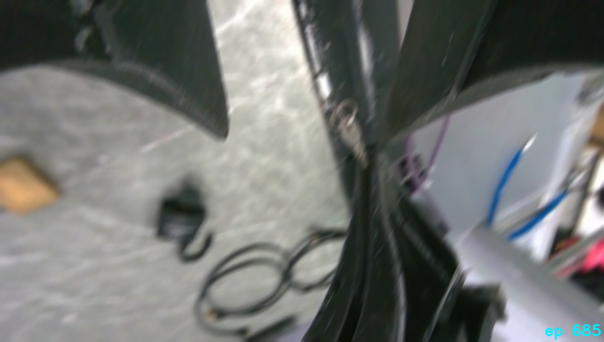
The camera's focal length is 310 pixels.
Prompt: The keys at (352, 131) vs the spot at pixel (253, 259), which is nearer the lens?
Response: keys at (352, 131)

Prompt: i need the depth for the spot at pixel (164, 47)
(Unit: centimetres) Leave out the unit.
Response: 7.6

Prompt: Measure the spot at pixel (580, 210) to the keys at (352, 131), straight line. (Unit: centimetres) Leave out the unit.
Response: 297.8

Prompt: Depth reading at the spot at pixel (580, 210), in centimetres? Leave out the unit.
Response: 228.1

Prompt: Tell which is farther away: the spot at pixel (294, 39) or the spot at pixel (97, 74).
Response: spot at pixel (294, 39)

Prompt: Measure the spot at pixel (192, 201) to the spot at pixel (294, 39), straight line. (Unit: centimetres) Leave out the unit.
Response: 22.6

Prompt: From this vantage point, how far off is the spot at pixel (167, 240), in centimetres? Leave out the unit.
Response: 39.1

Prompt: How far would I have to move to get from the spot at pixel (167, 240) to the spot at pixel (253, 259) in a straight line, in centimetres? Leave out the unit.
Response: 15.3

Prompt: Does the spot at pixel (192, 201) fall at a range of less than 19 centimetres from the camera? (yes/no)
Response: no

